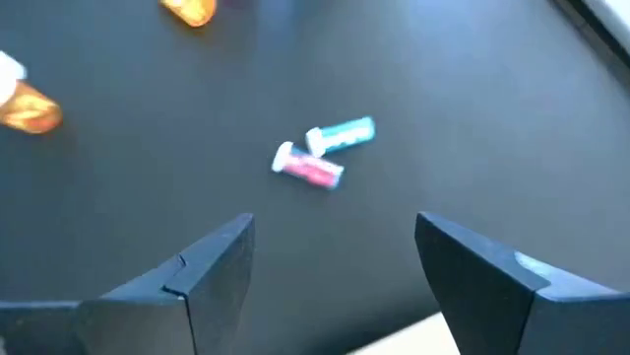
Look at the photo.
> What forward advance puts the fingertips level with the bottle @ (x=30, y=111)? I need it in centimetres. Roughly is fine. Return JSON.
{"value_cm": 21}
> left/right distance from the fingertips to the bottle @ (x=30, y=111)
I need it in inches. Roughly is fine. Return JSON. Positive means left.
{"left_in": 11}
